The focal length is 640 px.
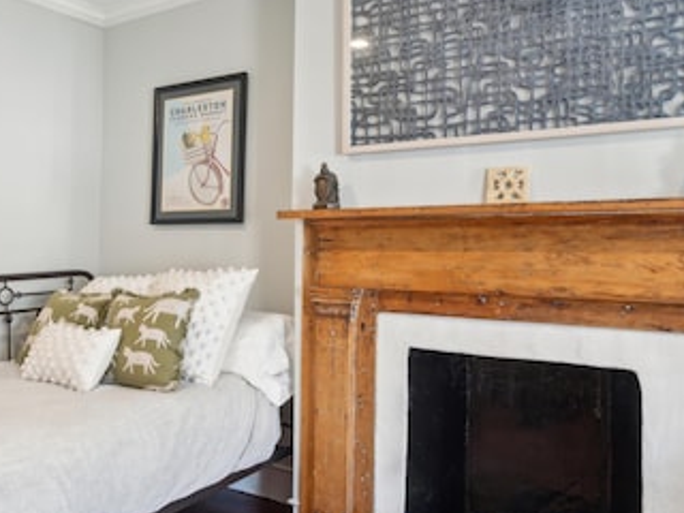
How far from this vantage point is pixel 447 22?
2.24 meters

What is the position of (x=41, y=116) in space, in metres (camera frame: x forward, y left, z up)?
(3.11, 1.57, 0.73)

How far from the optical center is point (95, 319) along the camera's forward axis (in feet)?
8.13

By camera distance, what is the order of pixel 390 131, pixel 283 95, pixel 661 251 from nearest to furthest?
1. pixel 661 251
2. pixel 390 131
3. pixel 283 95

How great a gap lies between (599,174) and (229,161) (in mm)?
1667

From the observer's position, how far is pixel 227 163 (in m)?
3.07

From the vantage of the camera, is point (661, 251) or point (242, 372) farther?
point (242, 372)

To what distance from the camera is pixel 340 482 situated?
2.41m

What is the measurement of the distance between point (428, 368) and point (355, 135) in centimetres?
91

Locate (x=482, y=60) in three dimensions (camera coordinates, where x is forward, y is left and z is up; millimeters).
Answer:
(2195, -443, 648)

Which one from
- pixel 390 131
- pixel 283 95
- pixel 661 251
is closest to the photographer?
pixel 661 251

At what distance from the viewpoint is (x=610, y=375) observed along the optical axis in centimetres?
235

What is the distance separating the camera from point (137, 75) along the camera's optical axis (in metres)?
3.35

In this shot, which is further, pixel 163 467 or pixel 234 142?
pixel 234 142

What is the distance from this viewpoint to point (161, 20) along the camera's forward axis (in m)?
3.28

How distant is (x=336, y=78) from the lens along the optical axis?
2.46 meters

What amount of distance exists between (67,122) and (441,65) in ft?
6.82

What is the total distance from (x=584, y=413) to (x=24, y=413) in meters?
1.89

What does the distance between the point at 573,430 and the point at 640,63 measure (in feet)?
4.11

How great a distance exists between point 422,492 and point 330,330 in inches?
27.0

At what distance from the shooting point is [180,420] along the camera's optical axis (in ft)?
6.86

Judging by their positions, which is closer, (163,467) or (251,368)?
(163,467)

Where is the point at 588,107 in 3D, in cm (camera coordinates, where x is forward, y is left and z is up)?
(205, -72, 45)
